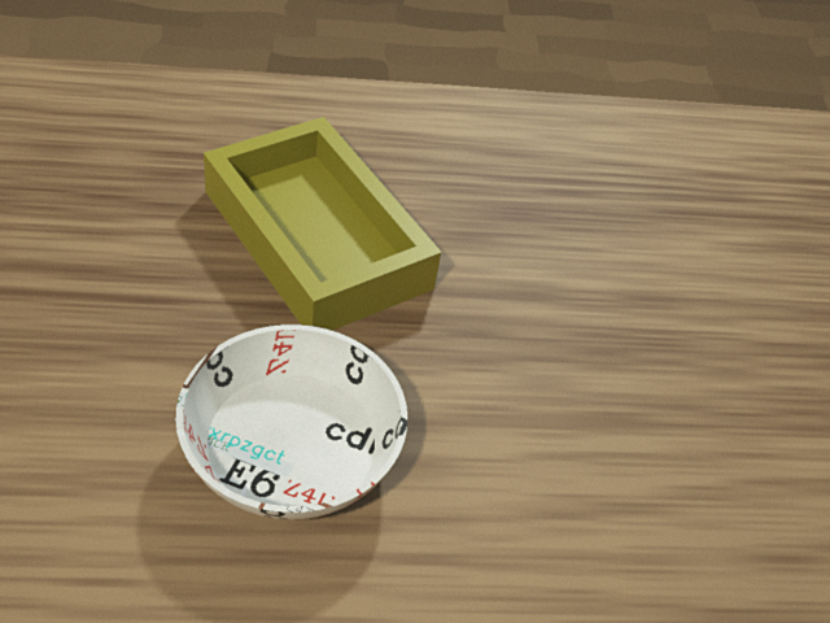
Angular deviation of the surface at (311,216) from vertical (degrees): 90°
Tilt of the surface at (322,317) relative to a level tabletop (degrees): 90°
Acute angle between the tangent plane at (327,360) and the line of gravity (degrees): 27°
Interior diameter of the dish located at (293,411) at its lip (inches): 2.9 inches
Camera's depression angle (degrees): 48°
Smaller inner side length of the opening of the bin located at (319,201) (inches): 1.7 inches
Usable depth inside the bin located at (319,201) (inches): 0.6 inches
